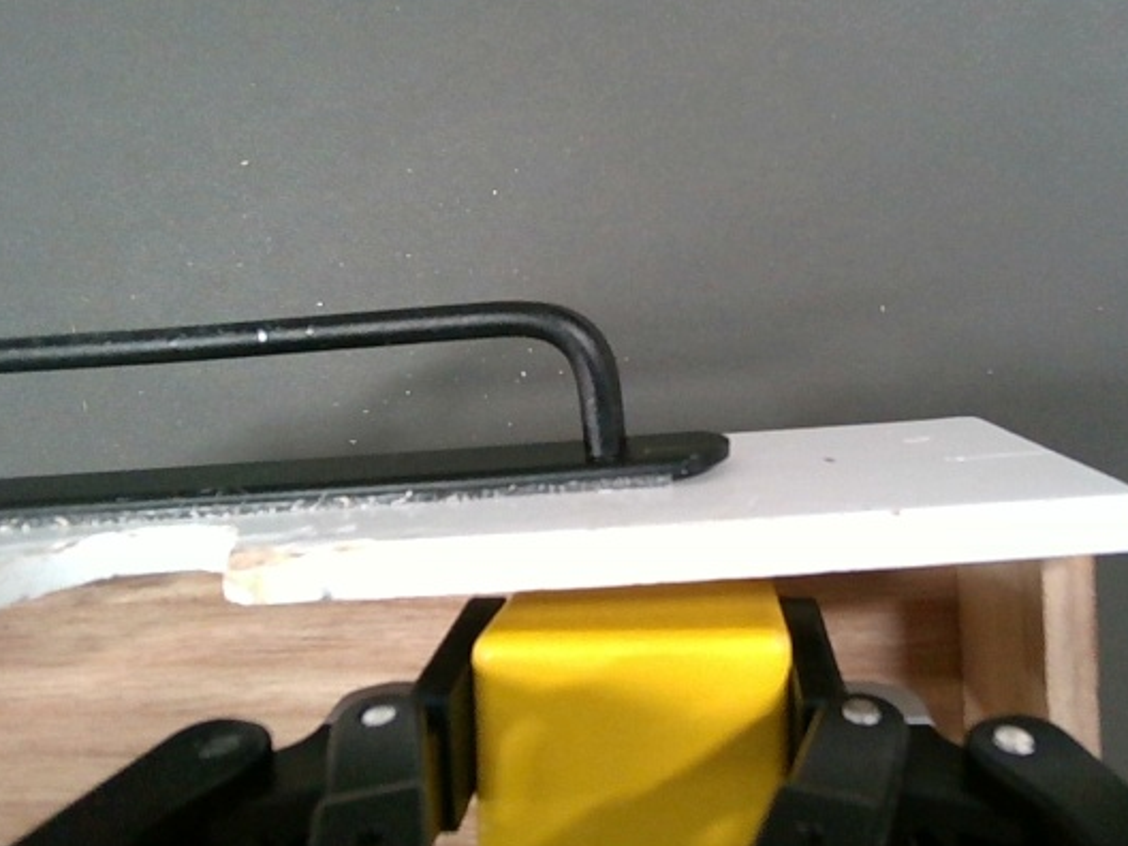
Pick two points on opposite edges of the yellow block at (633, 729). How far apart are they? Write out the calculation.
True size ≈ 4.7 cm
Edges: (477, 735), (787, 725)
Apparent size = √((787 − 477)² + (735 − 725)²) = 310 px
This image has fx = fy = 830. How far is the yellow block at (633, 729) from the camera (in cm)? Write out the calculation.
Depth = focal length × true size / apparent size = 830 × 4.7 / 310 = 12.6 cm
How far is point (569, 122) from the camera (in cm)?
30.2
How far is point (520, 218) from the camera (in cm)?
30.5
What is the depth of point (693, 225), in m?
0.30
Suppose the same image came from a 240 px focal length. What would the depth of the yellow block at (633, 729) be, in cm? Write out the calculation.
Depth = focal length × true size / apparent size = 240 × 4.7 / 310 = 3.6 cm
